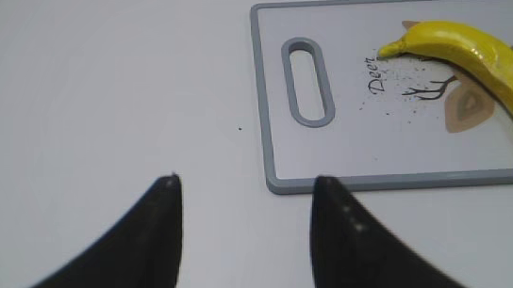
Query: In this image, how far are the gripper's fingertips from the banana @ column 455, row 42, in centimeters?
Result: 39 centimeters
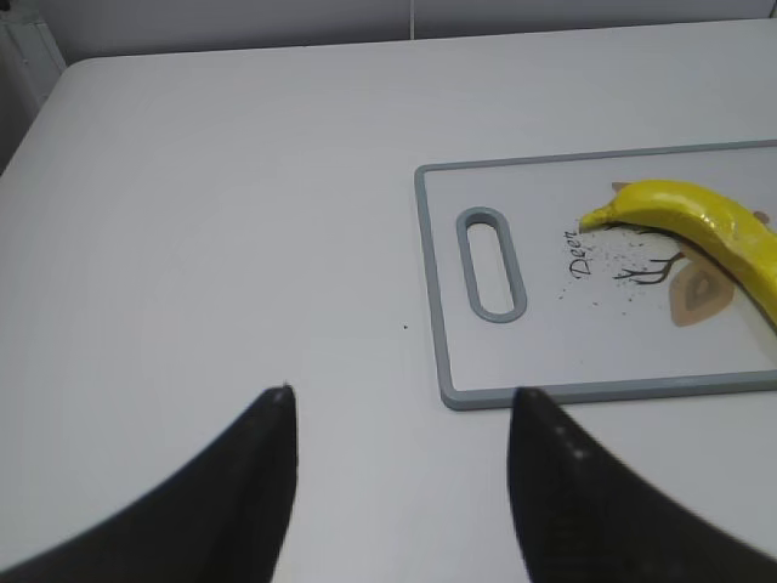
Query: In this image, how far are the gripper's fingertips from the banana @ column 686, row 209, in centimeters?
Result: 39 centimeters
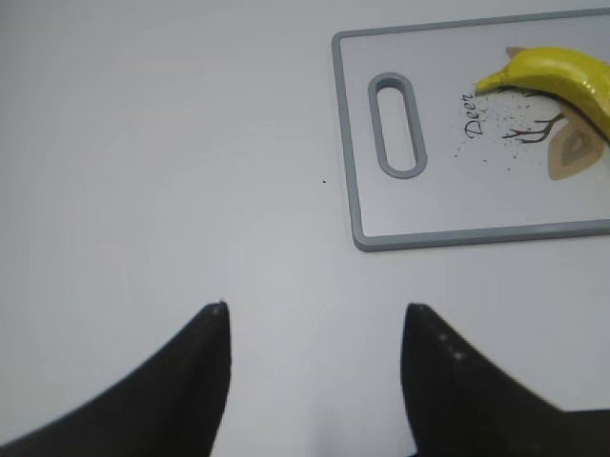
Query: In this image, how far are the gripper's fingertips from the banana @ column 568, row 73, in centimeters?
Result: 37 centimeters
